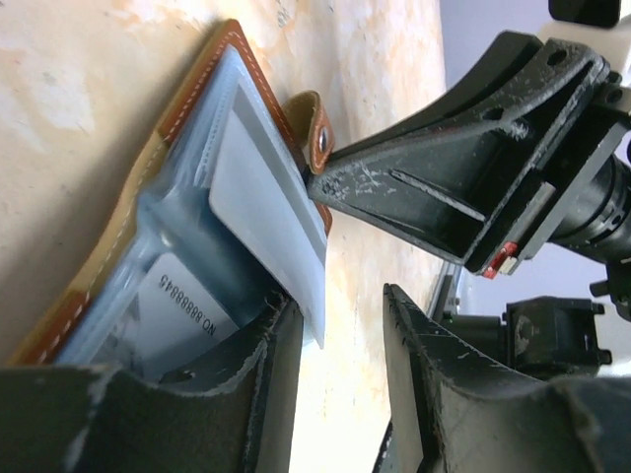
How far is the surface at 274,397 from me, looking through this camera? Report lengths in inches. 3.5 inches
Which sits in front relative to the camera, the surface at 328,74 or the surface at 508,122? the surface at 508,122
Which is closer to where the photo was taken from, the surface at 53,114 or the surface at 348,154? the surface at 53,114
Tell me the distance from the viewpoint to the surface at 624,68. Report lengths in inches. 6.6 inches
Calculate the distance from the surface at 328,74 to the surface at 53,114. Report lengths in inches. 6.0 inches
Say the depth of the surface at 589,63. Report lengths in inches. 6.2 inches
